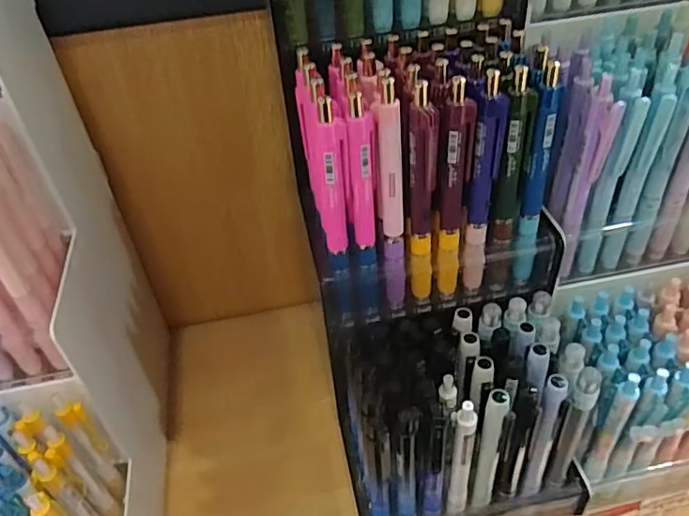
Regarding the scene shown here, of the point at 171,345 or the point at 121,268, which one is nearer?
the point at 121,268

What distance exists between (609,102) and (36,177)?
0.304 meters

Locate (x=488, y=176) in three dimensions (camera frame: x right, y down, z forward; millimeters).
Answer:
(74, -42, 295)

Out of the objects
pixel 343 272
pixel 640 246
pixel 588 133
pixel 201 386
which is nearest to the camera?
pixel 588 133

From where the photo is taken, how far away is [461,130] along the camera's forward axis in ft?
0.896

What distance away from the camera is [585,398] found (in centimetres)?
29.7

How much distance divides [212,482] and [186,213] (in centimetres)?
22.1

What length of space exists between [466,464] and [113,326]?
9.72 inches

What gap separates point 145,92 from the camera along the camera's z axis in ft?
1.360

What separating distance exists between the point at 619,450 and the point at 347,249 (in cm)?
21.1

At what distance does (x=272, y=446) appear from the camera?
1.510ft

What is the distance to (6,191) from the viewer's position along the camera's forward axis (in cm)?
29.1

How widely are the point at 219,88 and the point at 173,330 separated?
0.255 metres

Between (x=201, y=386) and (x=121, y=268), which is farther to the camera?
(x=201, y=386)

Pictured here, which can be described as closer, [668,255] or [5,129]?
[5,129]

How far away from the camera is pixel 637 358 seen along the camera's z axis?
0.320 metres

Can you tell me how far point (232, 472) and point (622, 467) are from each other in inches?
10.95

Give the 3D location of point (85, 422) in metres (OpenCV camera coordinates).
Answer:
(-0.150, 0.096, 0.332)

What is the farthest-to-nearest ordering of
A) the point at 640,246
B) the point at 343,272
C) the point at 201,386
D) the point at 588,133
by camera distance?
the point at 201,386 → the point at 640,246 → the point at 343,272 → the point at 588,133

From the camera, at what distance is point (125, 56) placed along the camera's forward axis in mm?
394

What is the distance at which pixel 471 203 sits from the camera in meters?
0.306

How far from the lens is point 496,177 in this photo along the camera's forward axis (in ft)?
0.972

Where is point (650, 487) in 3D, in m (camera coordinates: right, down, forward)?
(0.201, 0.151, 0.376)
